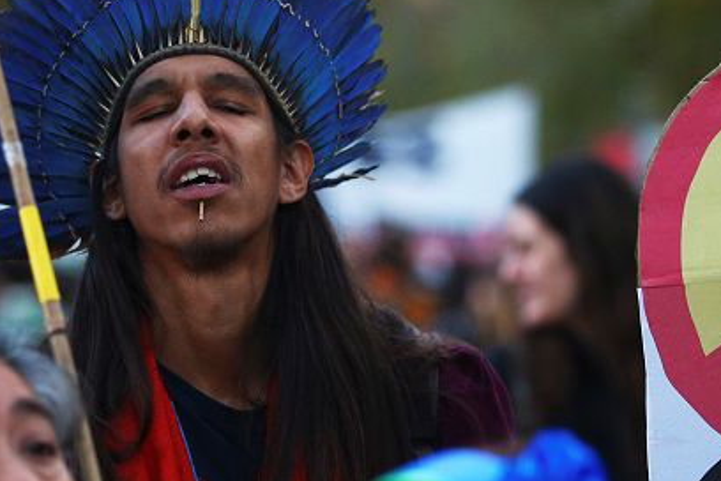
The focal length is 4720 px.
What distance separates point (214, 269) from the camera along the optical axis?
8.91m

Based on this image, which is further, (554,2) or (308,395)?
(554,2)

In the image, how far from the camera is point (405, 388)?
28.9ft

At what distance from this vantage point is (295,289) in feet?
29.6

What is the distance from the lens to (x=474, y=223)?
120 feet

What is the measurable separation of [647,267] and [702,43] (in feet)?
124

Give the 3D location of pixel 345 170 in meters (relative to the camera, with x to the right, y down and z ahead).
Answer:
(-0.03, -0.15, 10.08)

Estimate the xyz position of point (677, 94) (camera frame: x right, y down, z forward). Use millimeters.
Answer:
(3463, -1593, 51715)

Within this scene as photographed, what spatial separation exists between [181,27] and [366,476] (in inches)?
48.3

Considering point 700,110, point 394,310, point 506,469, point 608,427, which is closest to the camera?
point 506,469

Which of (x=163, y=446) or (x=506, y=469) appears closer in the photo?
(x=506, y=469)

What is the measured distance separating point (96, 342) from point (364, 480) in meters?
0.76

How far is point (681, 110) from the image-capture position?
312 inches

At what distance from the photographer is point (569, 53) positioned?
59.0 meters

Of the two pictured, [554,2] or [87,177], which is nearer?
[87,177]

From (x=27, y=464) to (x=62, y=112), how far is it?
263cm

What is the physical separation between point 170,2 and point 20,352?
2.28m

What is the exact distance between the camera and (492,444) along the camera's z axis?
27.7 feet

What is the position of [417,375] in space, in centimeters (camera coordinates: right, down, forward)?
(11, 25, 884)

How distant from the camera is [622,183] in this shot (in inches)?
535

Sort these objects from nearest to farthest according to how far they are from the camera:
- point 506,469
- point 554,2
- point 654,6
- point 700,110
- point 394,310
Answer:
point 506,469 → point 700,110 → point 394,310 → point 654,6 → point 554,2

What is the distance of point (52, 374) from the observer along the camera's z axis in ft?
23.5

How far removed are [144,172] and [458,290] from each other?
20458 millimetres
